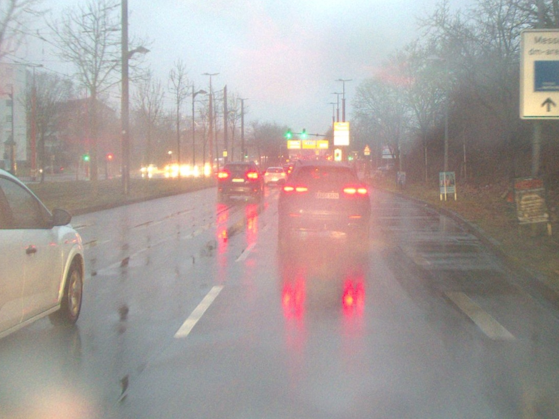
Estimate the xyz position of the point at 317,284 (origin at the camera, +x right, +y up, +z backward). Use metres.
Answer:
(0.72, -1.34, -15.90)

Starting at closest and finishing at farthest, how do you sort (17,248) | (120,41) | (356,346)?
(17,248), (356,346), (120,41)

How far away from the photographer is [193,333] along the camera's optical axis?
7.87m

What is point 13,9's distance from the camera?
21.5 m

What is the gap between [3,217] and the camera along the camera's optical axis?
621 cm

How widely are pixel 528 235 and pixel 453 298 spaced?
1928 mm

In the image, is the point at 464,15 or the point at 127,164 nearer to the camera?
the point at 464,15

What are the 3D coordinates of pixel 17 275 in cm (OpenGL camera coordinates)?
(-194, -47, -640)

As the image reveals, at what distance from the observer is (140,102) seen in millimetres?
42477

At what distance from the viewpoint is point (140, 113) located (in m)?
42.4

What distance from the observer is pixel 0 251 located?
6135 millimetres

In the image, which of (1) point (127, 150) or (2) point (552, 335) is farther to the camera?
(1) point (127, 150)

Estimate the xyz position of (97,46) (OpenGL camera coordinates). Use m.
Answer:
(-6.77, 5.78, -31.38)

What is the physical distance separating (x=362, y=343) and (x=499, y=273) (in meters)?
3.16

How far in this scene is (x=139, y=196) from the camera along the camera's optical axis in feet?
116

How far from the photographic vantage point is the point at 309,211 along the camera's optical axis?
15.9 meters

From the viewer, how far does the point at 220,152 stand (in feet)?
254

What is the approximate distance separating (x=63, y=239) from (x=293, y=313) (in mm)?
8844

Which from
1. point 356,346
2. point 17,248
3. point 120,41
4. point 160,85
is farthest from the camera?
point 160,85

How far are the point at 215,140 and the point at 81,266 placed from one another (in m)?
70.5

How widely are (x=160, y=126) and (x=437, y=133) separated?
1081 inches

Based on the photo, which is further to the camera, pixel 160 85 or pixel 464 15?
pixel 160 85

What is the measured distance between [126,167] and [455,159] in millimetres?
22272
